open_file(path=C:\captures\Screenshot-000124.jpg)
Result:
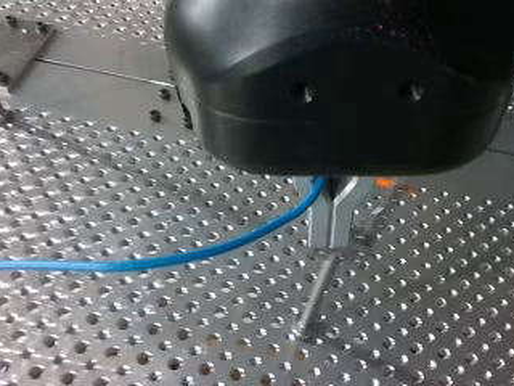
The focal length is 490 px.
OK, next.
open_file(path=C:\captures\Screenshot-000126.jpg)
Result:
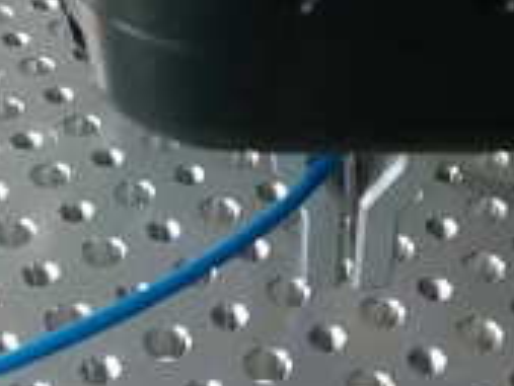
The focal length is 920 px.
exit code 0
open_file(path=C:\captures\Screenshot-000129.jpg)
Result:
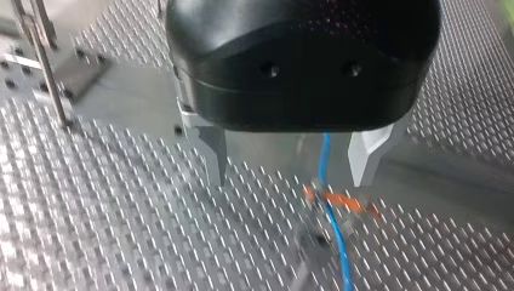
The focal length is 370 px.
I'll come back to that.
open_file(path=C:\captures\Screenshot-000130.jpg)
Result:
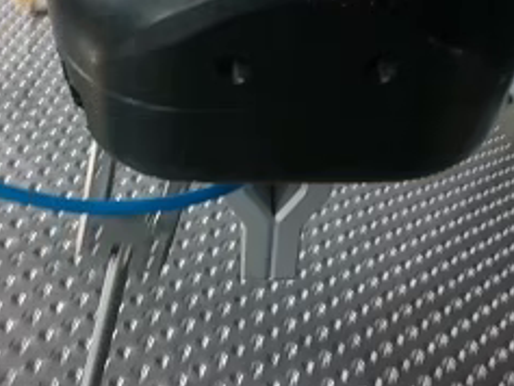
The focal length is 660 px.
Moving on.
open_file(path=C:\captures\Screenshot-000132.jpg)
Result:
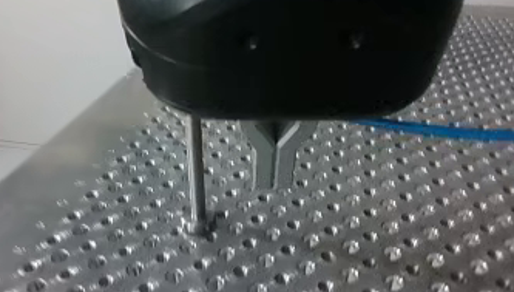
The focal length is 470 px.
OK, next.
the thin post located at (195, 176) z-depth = 23.5 centimetres
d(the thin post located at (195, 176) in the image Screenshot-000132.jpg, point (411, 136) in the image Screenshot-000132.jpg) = 17.8 centimetres
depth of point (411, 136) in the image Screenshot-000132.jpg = 34.1 centimetres
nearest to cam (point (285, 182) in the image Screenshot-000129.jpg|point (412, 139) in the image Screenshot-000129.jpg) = point (285, 182) in the image Screenshot-000129.jpg
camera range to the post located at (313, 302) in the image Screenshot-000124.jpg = 30.2 centimetres
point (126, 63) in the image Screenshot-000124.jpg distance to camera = 49.7 centimetres
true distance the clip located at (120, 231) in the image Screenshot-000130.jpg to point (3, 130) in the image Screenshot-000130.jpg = 28.9 centimetres
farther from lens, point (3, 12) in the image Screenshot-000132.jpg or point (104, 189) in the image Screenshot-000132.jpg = point (3, 12) in the image Screenshot-000132.jpg
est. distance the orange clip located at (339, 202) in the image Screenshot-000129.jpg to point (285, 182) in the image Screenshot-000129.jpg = 6.3 centimetres
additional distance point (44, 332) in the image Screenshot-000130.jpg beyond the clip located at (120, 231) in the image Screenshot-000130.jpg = 11.1 centimetres
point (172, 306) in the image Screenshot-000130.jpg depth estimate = 36.8 centimetres
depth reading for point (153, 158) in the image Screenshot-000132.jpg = 31.1 centimetres
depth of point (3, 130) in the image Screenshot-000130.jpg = 46.4 centimetres
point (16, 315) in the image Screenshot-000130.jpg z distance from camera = 32.9 centimetres
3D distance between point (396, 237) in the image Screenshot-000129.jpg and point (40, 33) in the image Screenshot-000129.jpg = 40.2 centimetres
